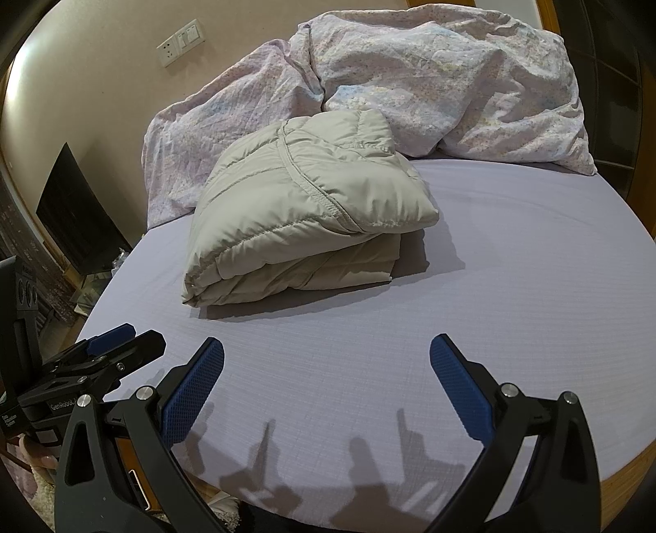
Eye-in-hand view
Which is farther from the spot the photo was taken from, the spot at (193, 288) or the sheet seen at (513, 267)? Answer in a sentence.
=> Ranking the spot at (193, 288) and the sheet seen at (513, 267) by depth, the farther comes out as the spot at (193, 288).
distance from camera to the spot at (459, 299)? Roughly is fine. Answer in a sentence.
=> The distance from the camera to the spot at (459, 299) is 0.22 metres.
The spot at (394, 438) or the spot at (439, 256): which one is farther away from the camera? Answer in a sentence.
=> Of the spot at (394, 438) and the spot at (439, 256), the camera is farther from the spot at (439, 256).
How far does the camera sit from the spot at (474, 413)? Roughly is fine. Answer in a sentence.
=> The spot at (474, 413) sits 0.06 metres from the camera.
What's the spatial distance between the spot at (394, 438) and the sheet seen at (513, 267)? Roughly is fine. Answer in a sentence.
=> The distance from the spot at (394, 438) to the sheet seen at (513, 267) is 0.21 metres.
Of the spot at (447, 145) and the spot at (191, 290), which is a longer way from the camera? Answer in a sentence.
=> Between the spot at (447, 145) and the spot at (191, 290), the one lying at greater depth is the spot at (447, 145).
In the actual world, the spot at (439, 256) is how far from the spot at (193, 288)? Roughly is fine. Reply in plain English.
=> Straight-line distance, the spot at (439, 256) to the spot at (193, 288): 0.28 metres.
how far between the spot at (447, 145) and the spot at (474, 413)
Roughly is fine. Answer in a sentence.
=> The vector from the spot at (447, 145) to the spot at (474, 413) has a length of 0.47 metres.
